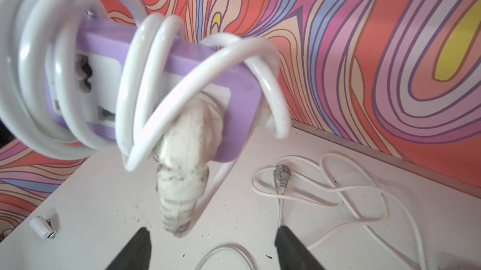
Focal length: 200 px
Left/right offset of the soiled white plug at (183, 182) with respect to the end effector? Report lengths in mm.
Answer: left 11
